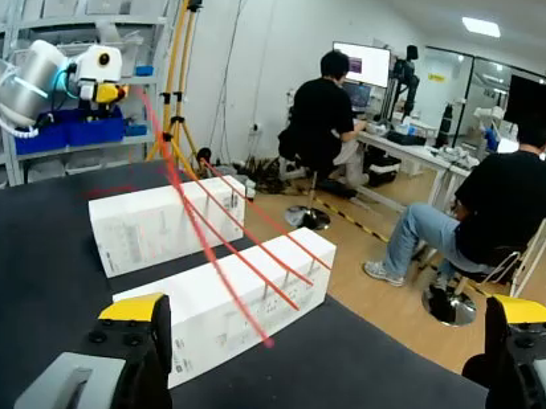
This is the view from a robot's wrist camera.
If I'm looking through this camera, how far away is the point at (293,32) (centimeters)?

Around 278.1 centimeters

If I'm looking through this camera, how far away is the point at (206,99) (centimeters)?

Around 255.7 centimeters

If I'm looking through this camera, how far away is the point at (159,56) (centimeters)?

Around 183.3 centimeters

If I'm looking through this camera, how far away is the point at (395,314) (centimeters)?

Around 135.4 centimeters

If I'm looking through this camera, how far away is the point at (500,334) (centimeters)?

Around 5.9 centimeters

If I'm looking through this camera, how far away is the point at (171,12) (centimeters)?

Around 162.3 centimeters

